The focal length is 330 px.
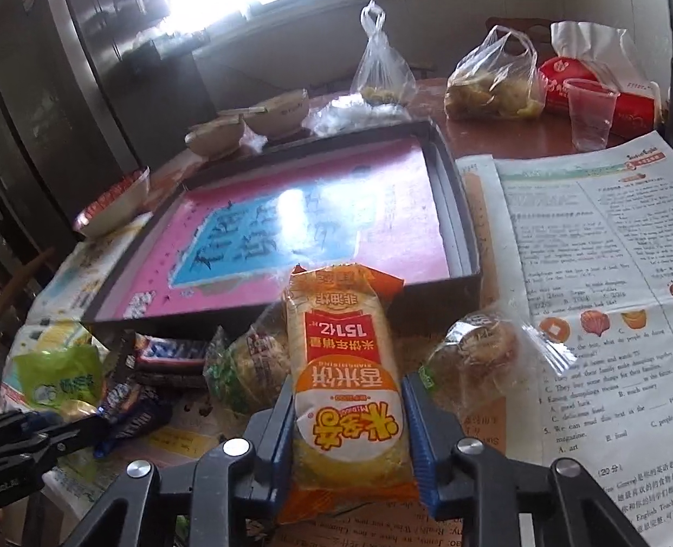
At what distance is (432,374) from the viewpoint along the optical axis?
0.437 feet

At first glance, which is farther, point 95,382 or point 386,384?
point 95,382

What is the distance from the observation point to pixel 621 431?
9.8 centimetres

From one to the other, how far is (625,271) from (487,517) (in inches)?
7.92

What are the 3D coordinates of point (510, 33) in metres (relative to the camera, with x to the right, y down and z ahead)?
(0.223, -0.326, 0.311)

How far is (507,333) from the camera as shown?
122 mm

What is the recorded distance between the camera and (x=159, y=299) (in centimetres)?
25.5

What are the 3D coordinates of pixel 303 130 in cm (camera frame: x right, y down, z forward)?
(-5.7, -23.8, 51.6)

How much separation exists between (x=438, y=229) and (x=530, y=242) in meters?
0.07

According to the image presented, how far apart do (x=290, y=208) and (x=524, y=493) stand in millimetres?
274

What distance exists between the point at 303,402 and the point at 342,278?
0.178ft

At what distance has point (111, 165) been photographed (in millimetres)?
805

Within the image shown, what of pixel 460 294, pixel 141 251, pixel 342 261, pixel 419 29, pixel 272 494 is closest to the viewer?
pixel 272 494

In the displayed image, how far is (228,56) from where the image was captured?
1.14 metres

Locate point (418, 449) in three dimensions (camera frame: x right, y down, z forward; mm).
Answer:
(21, 46, 77)

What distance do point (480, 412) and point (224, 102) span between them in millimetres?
1523

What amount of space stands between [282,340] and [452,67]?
1.35 metres

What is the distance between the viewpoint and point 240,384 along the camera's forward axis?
138mm

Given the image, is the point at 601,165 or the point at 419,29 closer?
the point at 601,165

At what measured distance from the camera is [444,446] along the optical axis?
7.2 cm

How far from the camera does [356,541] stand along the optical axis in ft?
0.35

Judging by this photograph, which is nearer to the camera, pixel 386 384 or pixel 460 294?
pixel 386 384

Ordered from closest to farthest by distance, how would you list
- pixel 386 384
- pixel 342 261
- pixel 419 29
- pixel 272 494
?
pixel 272 494 < pixel 386 384 < pixel 342 261 < pixel 419 29
